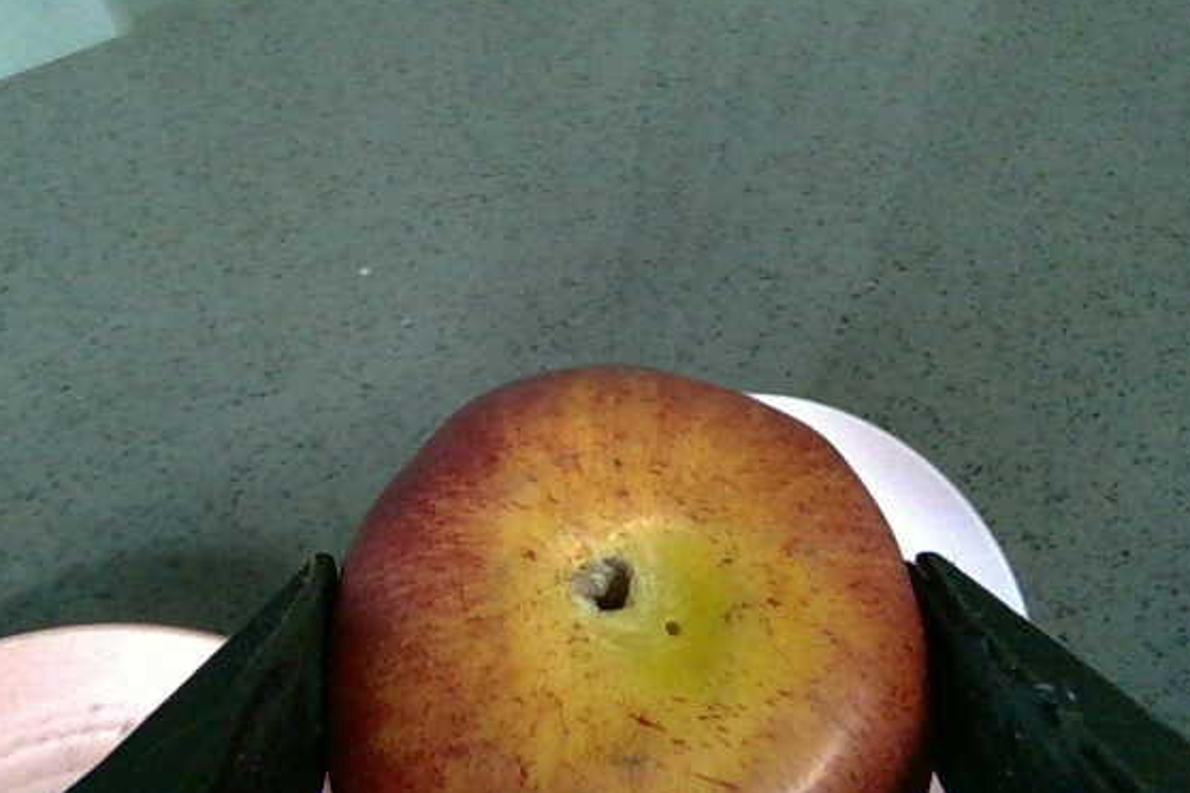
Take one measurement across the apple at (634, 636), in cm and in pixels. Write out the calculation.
Physical size ≈ 6.0 cm
Edge pixels: (331, 636), (922, 636)
Size in the image = 922 − 331 = 591 px
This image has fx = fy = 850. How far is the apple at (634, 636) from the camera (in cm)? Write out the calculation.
Distance = focal length × physical size / size in the image = 850 × 6.0 / 591 = 8.6 cm
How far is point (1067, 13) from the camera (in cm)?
40.2
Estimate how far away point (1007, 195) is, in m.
0.338
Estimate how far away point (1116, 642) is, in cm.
24.5
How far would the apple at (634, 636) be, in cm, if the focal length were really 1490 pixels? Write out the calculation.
Distance = focal length × physical size / size in the image = 1490 × 6.0 / 591 = 15.1 cm
